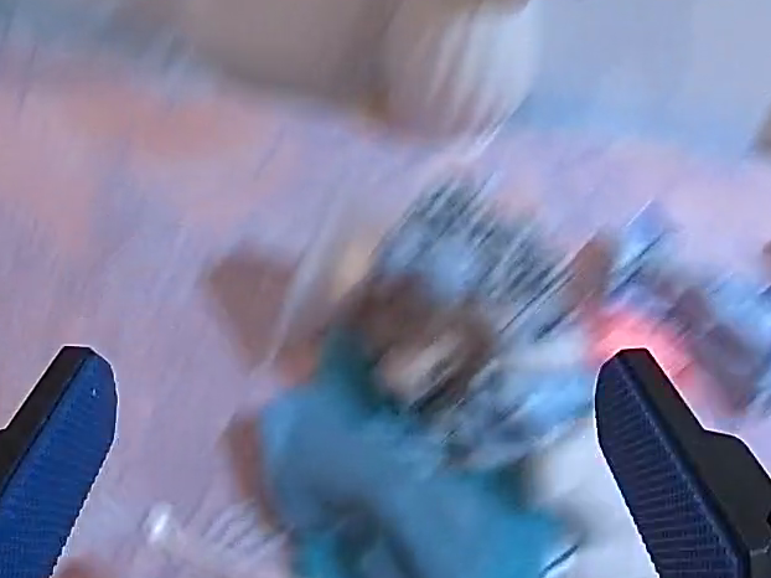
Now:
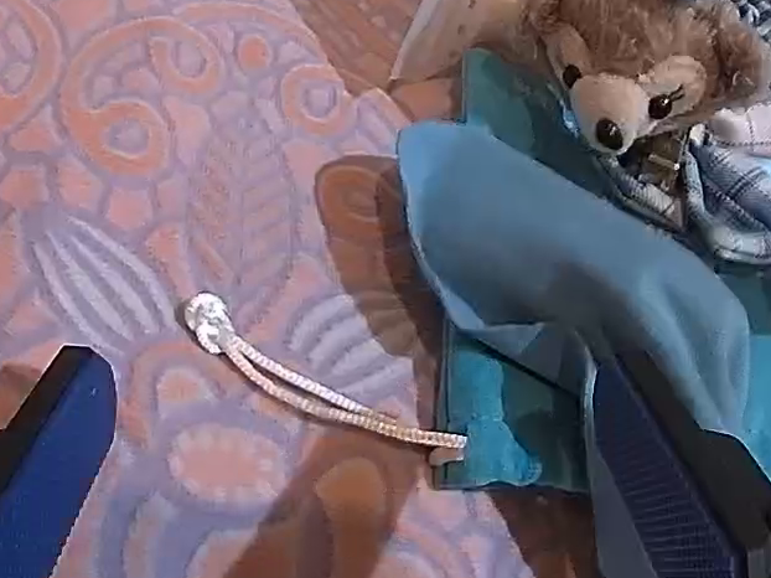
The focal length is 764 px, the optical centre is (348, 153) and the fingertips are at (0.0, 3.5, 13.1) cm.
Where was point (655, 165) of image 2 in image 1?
[440, 407]
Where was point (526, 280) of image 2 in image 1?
[348, 492]
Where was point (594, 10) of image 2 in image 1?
[390, 310]
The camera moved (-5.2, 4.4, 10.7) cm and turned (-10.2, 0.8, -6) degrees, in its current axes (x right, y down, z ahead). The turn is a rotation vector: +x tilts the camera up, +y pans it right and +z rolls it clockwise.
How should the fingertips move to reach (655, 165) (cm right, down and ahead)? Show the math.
Same point in image 1: (440, 407)
Lens distortion: significant, but it mostly cancels in the depth
Corrected for the turn = (440, 407) rotated by (10.2, -0.8, 6) degrees = (407, 270)
Parallax in x = 407 - 655 = -248 px
Pixels from centre = 407 - 348 = 59 px
Depth = (focal length × move right - pixels from centre × move ahead) / parallax = (764 × (-5.2) - 59 × 10.7) / (-248) = (-3972.8 - 631.3) / (-248) = -4604.1 / (-248) = 18.6 cm
Right of the camera ≈ 7.9 cm
Down from the camera ≈ 0.3 cm
Offset = (right, down, depth) - fingertips = (7.9, 0.3, 18.6) - (0.0, 3.5, 13.1) = (7.9, -3.2, 5.5) cm
Between the fingers? no
